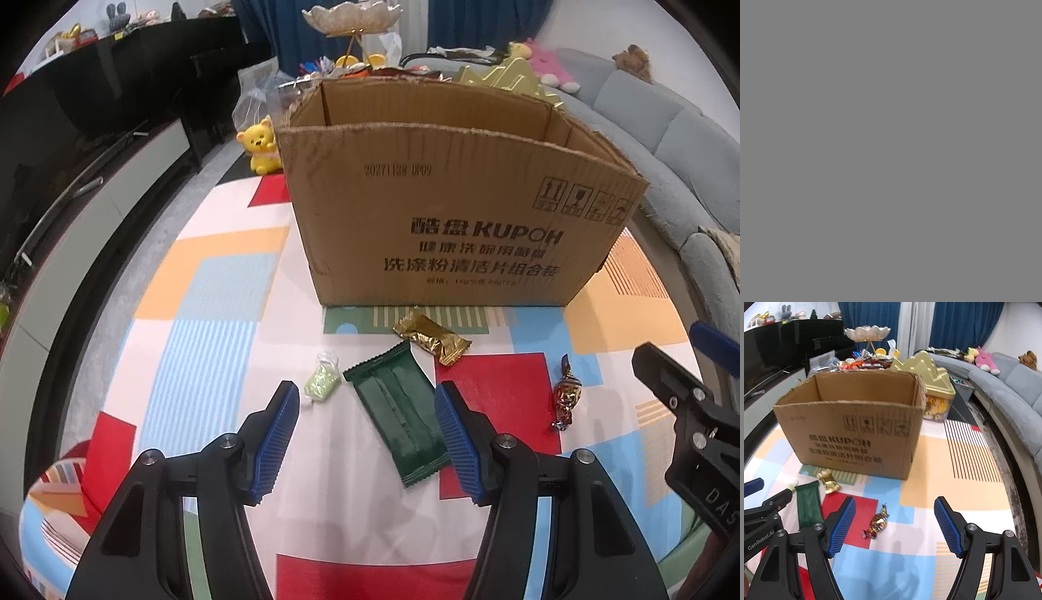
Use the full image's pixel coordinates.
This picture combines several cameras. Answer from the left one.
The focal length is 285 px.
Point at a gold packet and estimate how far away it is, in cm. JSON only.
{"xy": [433, 337], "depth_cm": 20.5}
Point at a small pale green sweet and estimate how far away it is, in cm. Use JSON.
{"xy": [322, 384], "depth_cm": 19.1}
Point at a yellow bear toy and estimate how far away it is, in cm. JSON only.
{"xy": [261, 143], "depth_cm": 34.5}
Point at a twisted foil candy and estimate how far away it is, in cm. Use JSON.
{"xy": [567, 397], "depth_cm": 16.3}
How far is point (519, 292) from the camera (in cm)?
20.8
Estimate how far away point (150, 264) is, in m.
0.914
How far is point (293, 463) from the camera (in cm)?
16.9
